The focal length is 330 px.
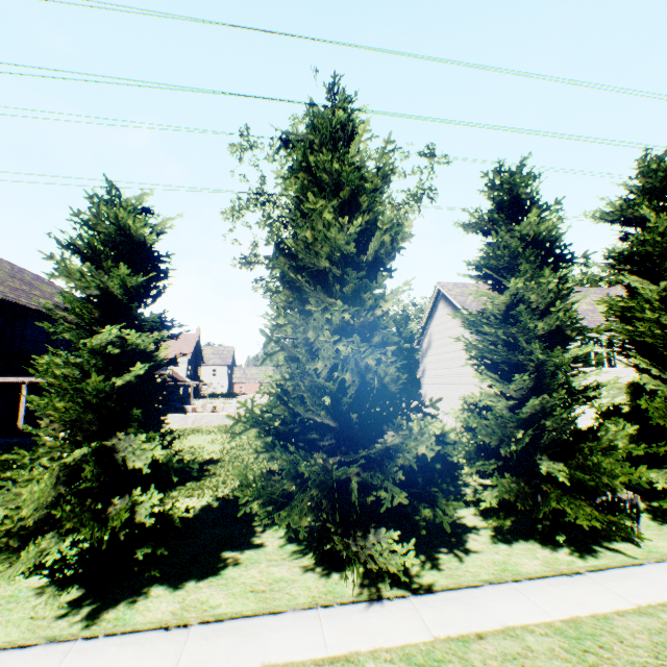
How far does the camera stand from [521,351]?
9195mm

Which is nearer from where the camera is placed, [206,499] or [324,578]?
[324,578]

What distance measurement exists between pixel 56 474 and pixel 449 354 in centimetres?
2332

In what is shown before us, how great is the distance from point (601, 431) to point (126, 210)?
13145 mm

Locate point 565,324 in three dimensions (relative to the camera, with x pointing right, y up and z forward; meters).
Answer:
(5.95, 0.23, 8.56)

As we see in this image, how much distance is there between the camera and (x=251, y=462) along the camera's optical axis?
14.6m

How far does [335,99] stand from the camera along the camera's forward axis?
9.55 meters

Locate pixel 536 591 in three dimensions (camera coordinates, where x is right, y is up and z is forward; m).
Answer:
(4.01, -5.11, 6.60)

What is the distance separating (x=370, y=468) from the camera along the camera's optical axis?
7848 millimetres

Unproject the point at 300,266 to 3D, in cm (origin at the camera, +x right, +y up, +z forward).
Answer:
(-79, 161, 800)

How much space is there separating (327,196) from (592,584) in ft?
33.4

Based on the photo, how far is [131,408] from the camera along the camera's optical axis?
25.2 feet

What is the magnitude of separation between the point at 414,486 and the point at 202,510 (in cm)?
716

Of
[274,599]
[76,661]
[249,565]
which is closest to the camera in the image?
[76,661]

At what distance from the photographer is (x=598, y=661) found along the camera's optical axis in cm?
493

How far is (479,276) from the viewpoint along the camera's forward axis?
10.5 metres

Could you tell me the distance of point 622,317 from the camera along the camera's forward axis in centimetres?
1126

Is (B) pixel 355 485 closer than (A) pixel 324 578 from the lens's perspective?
Yes

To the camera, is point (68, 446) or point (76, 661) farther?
point (68, 446)

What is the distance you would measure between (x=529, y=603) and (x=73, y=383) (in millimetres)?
9758

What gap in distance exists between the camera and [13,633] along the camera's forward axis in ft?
19.2

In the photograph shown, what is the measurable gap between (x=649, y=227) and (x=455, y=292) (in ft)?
46.2

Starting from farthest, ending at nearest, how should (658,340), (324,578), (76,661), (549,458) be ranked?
(658,340) → (549,458) → (324,578) → (76,661)
